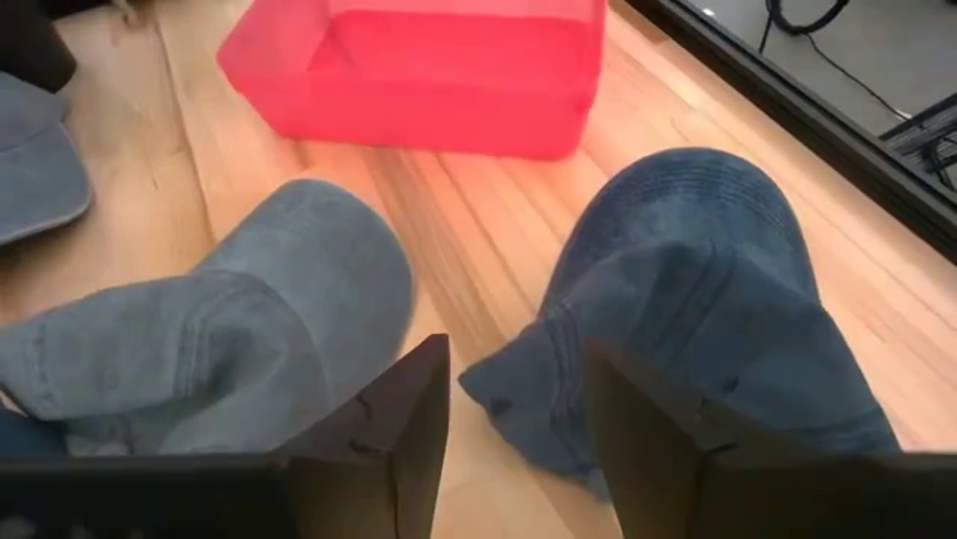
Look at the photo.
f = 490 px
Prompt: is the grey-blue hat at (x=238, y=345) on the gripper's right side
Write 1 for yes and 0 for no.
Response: 0

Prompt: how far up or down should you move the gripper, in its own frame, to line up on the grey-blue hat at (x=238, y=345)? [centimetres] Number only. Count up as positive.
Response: -5.3

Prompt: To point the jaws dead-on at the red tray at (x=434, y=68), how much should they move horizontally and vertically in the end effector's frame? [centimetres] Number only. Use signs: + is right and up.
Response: (-4.6, 7.4)

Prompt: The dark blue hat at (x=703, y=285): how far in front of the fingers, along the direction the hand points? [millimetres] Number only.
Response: 109

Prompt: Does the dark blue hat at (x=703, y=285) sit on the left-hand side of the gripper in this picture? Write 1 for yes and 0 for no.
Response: 0

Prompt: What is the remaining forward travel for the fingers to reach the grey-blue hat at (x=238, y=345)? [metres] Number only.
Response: 0.099

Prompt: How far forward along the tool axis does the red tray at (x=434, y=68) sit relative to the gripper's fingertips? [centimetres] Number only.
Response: 34.3

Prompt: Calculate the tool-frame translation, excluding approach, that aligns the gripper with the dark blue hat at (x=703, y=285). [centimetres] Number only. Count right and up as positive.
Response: (9.3, -2.7)

